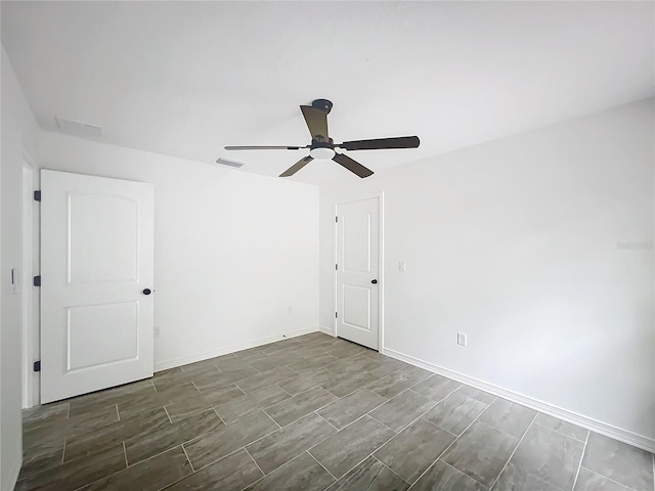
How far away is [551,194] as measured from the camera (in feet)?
7.89

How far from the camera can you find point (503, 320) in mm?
2693

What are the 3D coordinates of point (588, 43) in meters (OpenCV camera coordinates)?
(1.38, -1.06, 1.49)

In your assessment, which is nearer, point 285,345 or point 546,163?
point 546,163

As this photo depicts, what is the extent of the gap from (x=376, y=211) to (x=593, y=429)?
2.88m

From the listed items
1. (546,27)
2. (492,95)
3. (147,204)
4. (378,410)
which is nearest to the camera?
(546,27)

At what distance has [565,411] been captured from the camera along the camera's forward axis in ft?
7.63

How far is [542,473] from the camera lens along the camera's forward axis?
5.83ft

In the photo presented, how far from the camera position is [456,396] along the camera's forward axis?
8.79ft

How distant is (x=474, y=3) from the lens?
1.26 meters

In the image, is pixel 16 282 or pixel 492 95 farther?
pixel 492 95

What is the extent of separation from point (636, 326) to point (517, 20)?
2222 mm

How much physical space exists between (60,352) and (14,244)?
1.48 metres

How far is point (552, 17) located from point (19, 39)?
265 centimetres

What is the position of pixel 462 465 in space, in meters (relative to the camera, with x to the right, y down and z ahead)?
(0.87, 1.42, 1.82)

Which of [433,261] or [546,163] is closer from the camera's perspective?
[546,163]

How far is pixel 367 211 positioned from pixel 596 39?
2.71m

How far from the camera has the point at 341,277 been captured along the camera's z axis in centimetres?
436

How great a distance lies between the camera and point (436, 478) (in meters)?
1.72

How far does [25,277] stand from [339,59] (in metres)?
3.05

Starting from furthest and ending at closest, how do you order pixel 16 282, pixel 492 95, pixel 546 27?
pixel 492 95
pixel 16 282
pixel 546 27

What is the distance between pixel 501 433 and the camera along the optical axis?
2.15 metres

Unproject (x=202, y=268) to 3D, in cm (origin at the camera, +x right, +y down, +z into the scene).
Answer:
(-156, 29, 351)
